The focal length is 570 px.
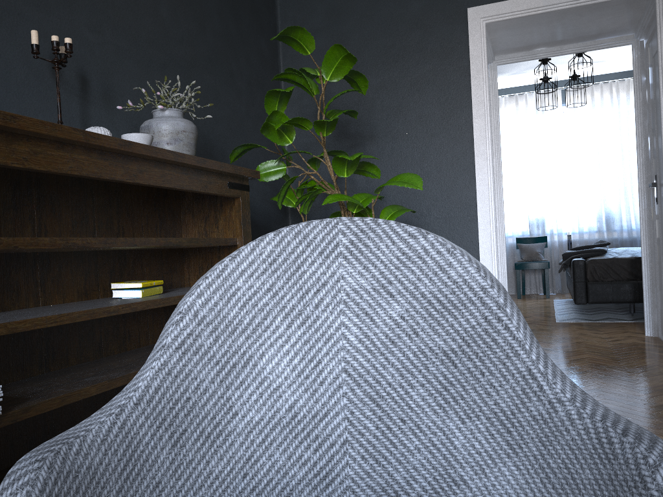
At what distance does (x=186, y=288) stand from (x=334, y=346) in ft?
6.99

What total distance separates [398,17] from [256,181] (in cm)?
148

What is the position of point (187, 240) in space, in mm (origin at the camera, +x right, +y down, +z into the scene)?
(-593, -71, 2362)

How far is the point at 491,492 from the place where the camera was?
2.32 ft

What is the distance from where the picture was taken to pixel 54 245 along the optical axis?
5.65ft

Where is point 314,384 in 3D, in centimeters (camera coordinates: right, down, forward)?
(-2, 18, 80)

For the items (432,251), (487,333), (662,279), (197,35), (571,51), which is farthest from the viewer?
(571,51)

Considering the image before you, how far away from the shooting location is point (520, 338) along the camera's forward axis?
0.68 metres

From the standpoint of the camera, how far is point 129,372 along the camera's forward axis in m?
2.02

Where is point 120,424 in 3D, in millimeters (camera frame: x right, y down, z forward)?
(-244, 193, 664)

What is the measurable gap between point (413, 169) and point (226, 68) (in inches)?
54.2

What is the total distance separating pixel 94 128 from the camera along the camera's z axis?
2.12 m

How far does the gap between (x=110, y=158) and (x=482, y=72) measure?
8.55ft

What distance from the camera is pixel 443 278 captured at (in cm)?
76

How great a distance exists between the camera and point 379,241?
814mm

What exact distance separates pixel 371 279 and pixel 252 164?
3.07 metres

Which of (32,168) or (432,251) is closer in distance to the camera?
(432,251)

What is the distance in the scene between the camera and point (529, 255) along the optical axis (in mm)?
7622

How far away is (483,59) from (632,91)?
191 inches

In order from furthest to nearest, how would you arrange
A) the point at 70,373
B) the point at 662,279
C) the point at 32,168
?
1. the point at 662,279
2. the point at 70,373
3. the point at 32,168

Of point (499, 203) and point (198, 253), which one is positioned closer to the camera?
point (198, 253)

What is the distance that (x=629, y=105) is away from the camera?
7.43m

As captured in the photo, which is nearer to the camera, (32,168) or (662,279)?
(32,168)
